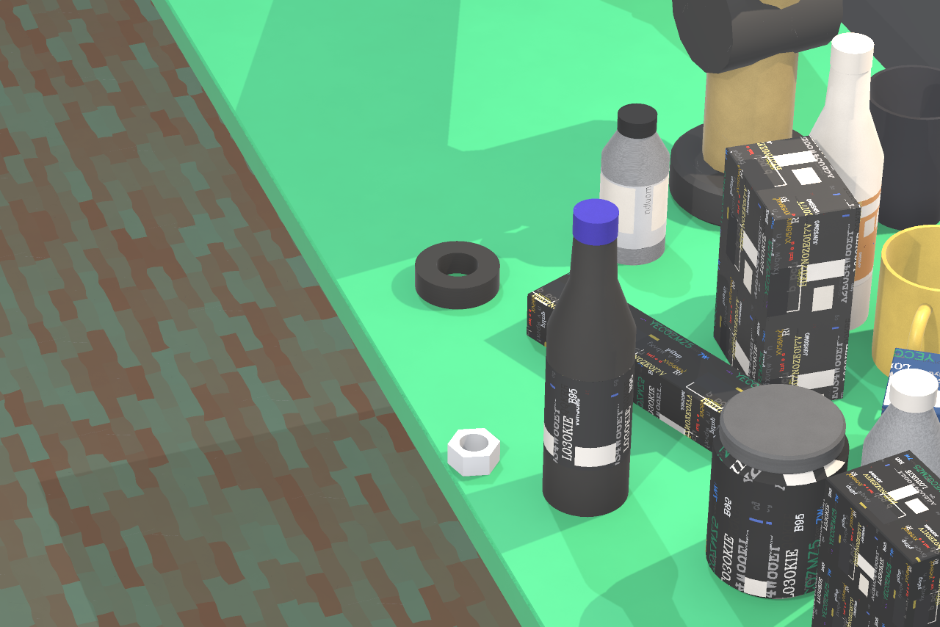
Input: What's the distance from my viewpoint to the bottle at [637, 184], in metres? Return JSON.
Output: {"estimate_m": 2.34}
Input: Find the distance between the mug at [908, 295] and the camera. I need it in metres. Return JSON.
Output: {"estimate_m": 2.22}
Input: Find the distance between the nut at [474, 451] and the camera. I need it in metres. Return JSON.
Output: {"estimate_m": 2.16}
Input: Could you estimate how far pixel [808, 311] is from the camera, in metres? Return JSON.
Output: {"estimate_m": 2.19}
